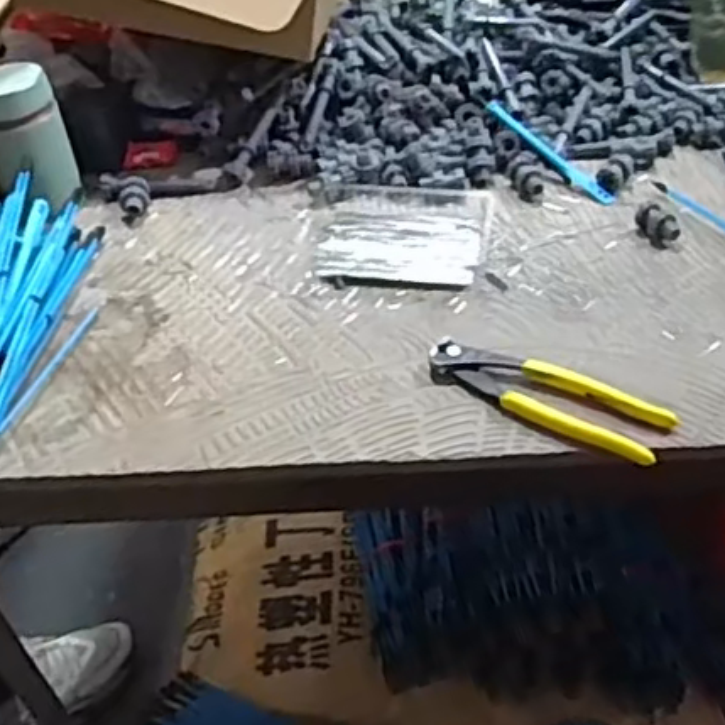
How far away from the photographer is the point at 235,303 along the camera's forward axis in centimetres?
71.9

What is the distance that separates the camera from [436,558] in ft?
3.333

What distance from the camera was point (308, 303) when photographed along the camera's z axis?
2.341ft

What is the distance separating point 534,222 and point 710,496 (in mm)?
338

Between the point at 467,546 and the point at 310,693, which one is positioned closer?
the point at 467,546

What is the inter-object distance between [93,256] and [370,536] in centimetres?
50.5

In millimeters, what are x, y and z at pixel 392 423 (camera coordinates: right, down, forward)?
(20, 40, 620)

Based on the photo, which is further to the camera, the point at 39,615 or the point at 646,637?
the point at 39,615

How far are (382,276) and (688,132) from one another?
321mm

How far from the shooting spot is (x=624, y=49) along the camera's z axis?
2.861 ft

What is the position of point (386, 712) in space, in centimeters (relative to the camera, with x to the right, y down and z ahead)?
(2.8, 40.1, 109.2)

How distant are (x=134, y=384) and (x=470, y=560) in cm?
43.7

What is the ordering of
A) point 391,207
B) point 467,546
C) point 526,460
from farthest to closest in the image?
point 467,546
point 391,207
point 526,460

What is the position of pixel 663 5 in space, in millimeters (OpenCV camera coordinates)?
(304, -360, 934)

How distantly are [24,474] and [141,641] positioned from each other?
2.737ft

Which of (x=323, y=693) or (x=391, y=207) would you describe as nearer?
(x=391, y=207)

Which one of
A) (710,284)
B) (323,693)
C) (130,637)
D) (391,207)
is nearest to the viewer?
(710,284)

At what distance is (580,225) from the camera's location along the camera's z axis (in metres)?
0.754

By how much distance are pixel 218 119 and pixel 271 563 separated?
588 mm

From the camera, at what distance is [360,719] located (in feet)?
3.581

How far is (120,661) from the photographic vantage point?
1288mm

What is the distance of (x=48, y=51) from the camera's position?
0.823 meters

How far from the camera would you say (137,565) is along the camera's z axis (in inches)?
54.68
